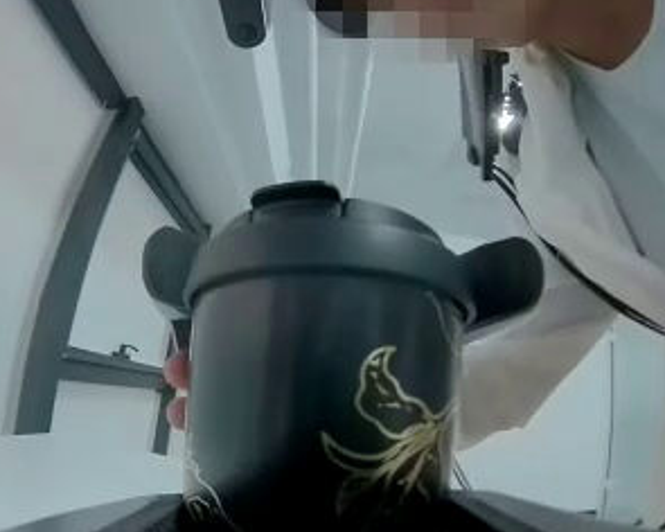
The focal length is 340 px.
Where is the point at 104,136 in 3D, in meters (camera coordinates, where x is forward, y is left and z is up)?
(1.073, 0.803, 0.496)

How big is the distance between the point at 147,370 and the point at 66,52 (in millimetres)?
1381

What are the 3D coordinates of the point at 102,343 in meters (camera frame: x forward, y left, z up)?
(1.168, 0.921, -0.286)

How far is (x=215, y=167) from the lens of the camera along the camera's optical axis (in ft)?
5.019

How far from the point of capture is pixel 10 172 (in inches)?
28.16

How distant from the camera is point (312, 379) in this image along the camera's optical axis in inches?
3.34

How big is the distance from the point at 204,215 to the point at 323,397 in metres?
2.043

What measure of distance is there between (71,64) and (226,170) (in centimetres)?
79.1

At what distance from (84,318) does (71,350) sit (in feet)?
0.464

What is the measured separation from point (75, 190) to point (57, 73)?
38.8cm

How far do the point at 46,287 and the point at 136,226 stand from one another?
2.066ft

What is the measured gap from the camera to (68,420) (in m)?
0.925

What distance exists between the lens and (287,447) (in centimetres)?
8.1

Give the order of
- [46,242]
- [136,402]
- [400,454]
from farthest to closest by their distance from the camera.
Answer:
1. [136,402]
2. [46,242]
3. [400,454]

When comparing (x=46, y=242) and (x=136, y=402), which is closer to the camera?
(x=46, y=242)

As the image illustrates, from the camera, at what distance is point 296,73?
1152mm

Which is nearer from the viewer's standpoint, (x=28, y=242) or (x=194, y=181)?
(x=28, y=242)

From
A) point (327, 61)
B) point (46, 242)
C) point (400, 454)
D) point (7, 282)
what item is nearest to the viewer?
point (400, 454)

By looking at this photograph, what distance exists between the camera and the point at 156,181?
4.884 feet

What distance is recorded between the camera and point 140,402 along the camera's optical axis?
145.8cm

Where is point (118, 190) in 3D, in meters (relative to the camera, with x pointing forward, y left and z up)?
(1.253, 0.862, 0.335)

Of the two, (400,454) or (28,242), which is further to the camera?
(28,242)

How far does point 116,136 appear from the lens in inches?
44.22
